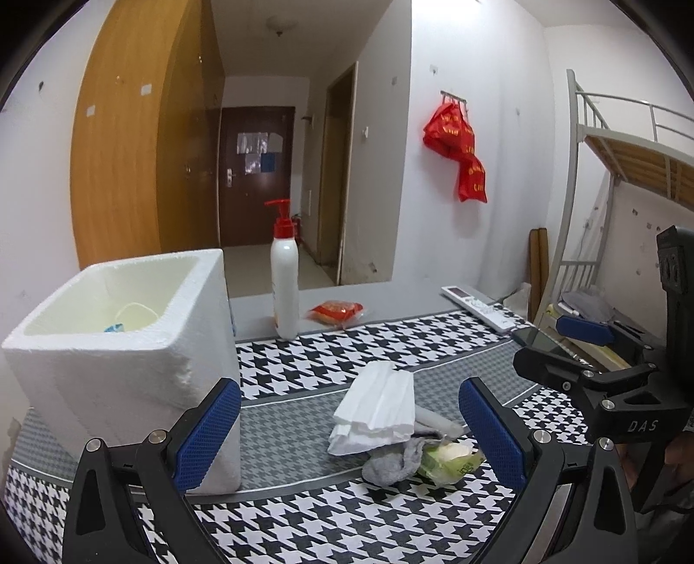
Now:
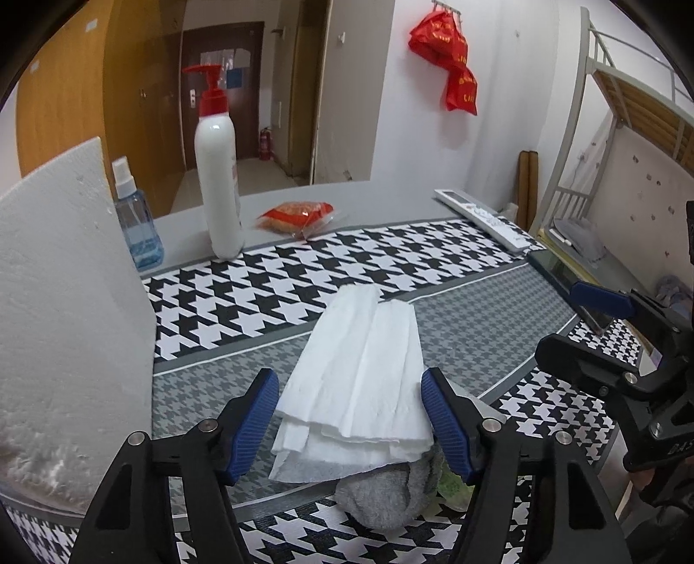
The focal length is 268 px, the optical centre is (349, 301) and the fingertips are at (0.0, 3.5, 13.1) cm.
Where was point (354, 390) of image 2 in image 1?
[375, 410]
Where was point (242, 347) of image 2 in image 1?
[304, 395]
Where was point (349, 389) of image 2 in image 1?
[373, 409]
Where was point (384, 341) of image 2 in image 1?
[393, 389]
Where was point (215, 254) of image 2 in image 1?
[279, 336]
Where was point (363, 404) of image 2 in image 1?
[380, 414]
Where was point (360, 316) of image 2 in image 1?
[380, 377]
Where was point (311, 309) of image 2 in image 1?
[348, 375]
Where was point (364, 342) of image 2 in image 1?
[382, 389]
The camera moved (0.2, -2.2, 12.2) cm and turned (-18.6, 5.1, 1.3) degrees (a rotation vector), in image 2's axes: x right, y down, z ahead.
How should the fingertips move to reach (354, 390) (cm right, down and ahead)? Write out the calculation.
Match in image 1: (375, 410)
Lens distortion: too large to triangulate
Depth by eye ≈ 12.0 cm
Right of the camera ≈ 0.2 cm
Down from the camera ≈ 4.2 cm
Offset = (right, down, depth) - fingertips = (0.2, 4.2, 12.0) - (0.0, 3.5, 13.1) = (0.2, 0.7, -1.1) cm
Between the fingers? yes
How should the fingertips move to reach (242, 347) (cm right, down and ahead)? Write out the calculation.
Match in image 1: (304, 395)
Lens distortion: too large to triangulate
Depth by eye ≈ 18.4 cm
Right of the camera ≈ -7.8 cm
Down from the camera ≈ 3.4 cm
Offset = (right, down, depth) - fingertips = (-7.8, 3.4, 18.4) - (0.0, 3.5, 13.1) = (-7.8, -0.1, 5.3) cm
Between the fingers? no
